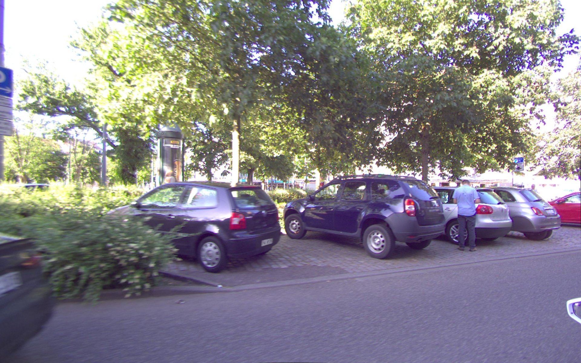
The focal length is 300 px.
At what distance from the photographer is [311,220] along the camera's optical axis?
764 cm

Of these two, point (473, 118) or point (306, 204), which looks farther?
point (473, 118)

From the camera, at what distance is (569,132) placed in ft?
57.3

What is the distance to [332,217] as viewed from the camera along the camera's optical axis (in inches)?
277

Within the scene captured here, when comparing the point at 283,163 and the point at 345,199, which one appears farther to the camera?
the point at 283,163

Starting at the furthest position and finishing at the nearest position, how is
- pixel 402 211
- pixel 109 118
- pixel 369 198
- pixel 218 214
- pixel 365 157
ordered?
pixel 365 157, pixel 109 118, pixel 369 198, pixel 402 211, pixel 218 214

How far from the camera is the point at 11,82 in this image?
6.33 m

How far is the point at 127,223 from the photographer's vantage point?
4.22 meters

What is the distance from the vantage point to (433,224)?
5991 mm

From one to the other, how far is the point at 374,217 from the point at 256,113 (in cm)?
617

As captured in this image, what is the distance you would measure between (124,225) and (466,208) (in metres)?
7.06

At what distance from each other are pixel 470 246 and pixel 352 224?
2.99 m

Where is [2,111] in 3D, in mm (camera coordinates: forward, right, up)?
(6288, -6117, 1458)

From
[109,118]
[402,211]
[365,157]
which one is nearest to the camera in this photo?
[402,211]

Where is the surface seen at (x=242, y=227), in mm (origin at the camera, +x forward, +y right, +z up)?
(4844, -819, -676)

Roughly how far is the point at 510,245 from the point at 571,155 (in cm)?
1517

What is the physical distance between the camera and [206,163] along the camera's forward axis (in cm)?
1984

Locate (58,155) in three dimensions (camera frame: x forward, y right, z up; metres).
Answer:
(77.88, -61.15, 7.12)

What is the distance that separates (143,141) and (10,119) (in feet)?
113

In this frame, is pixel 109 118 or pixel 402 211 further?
pixel 109 118

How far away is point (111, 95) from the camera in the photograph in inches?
326

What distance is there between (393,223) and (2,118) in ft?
27.3

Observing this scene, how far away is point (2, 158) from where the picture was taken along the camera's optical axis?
431 inches
